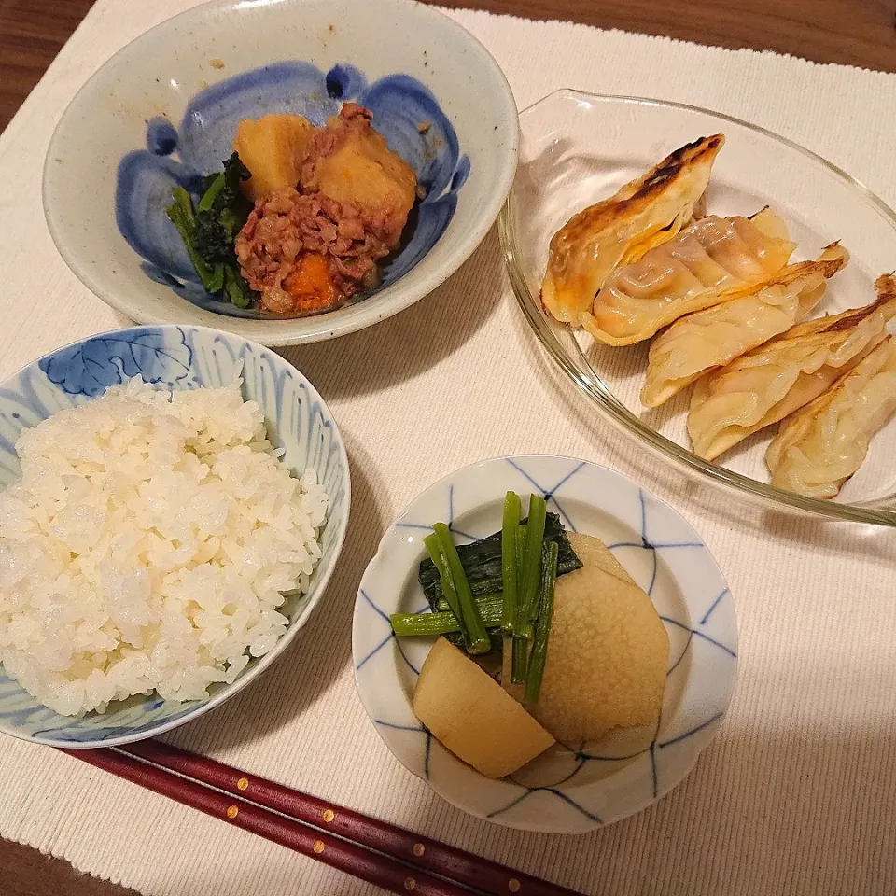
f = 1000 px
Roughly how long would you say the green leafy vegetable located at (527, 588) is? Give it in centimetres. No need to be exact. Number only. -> 6
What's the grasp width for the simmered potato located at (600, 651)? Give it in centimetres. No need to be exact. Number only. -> 5
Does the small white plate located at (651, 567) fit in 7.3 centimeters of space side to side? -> No
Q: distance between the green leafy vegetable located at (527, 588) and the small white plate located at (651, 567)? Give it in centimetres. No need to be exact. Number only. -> 4
